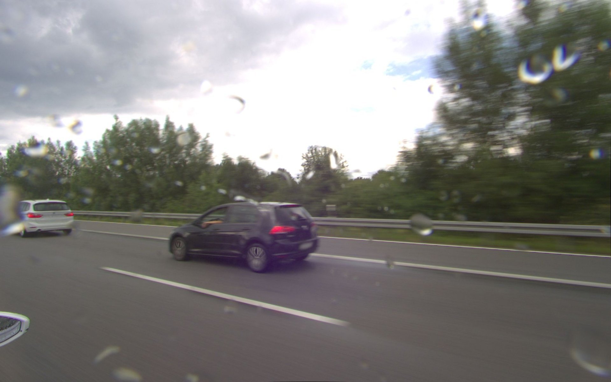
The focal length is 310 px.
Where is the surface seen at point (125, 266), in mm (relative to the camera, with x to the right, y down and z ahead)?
(-4216, 1568, 7287)

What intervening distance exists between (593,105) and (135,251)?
14.6 m

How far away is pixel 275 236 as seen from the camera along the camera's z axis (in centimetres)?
622

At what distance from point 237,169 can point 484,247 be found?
15.4 meters

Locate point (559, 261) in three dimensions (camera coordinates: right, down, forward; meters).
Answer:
(6.11, 1.49, 7.51)

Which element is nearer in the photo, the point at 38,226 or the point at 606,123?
the point at 606,123

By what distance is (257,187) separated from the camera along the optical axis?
21128 millimetres

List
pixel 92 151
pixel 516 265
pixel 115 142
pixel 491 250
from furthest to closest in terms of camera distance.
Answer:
1. pixel 92 151
2. pixel 115 142
3. pixel 491 250
4. pixel 516 265

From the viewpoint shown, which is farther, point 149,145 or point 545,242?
point 149,145

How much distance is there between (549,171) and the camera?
9.85 meters

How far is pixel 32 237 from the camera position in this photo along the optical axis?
1284cm

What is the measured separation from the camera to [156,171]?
30449 millimetres

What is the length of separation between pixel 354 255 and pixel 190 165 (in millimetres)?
23527

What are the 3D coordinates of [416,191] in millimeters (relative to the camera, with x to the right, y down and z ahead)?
(5477, -245, 15509)

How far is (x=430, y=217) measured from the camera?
13.8 m

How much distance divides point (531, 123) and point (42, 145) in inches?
2152

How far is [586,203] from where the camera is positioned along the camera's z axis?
11.8m

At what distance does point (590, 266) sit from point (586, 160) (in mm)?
4887

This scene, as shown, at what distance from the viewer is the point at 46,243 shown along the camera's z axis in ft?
37.5

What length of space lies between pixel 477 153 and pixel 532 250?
407cm

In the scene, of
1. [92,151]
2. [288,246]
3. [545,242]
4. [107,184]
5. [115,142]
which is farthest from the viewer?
[92,151]

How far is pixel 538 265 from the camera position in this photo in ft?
23.1

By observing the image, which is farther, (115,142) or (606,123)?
(115,142)
